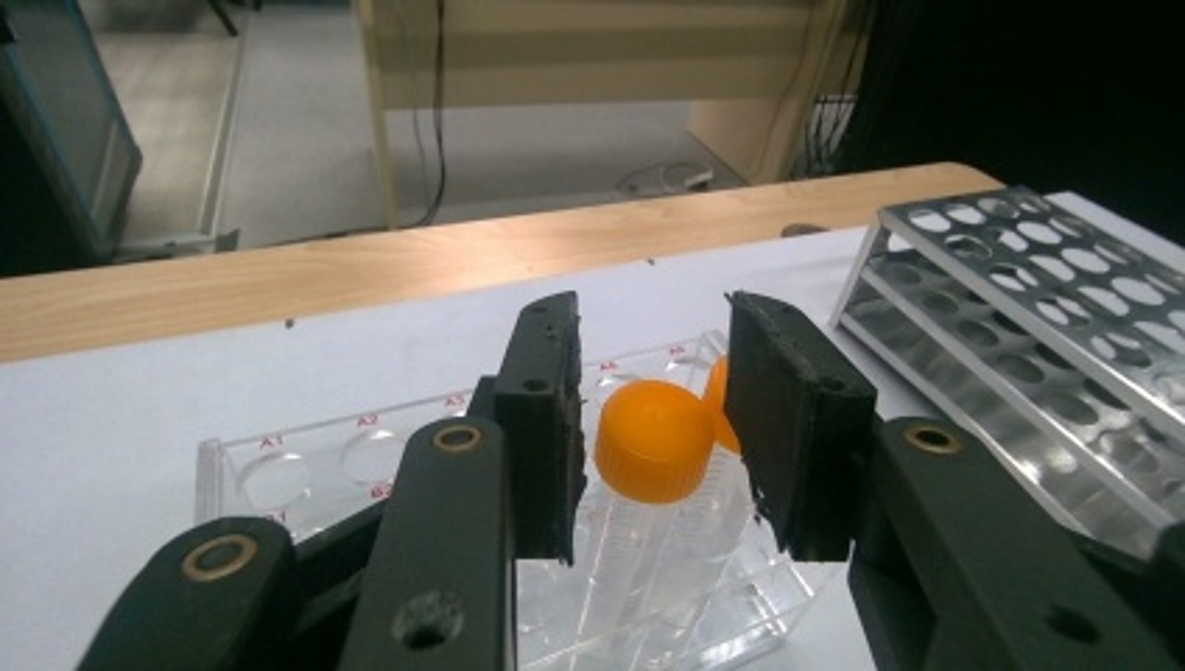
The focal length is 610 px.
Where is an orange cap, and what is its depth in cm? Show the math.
Pixel: (649, 443)
Opposite edges: (599, 432), (710, 451)
Size in the image = sqrt((710 - 599)^2 + (451 - 432)^2) = 113 px
True size: about 1.9 cm
Depth = focal length * true size / size in the image = 610 * 1.9 / 113 = 10.3 cm
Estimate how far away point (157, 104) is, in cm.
206.3
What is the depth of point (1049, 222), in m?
0.289
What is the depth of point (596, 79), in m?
1.474
